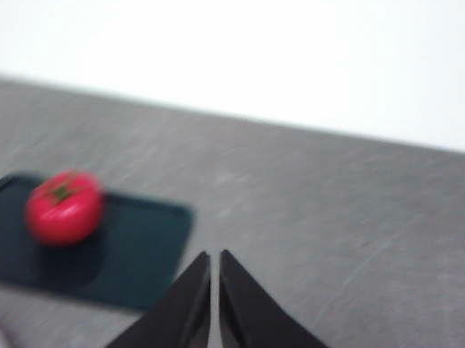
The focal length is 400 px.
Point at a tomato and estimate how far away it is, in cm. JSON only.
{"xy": [63, 213], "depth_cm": 43.1}
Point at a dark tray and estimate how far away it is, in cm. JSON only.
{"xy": [125, 266], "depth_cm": 44.9}
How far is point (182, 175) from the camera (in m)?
0.60
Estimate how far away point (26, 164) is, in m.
0.59
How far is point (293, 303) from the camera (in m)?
0.43
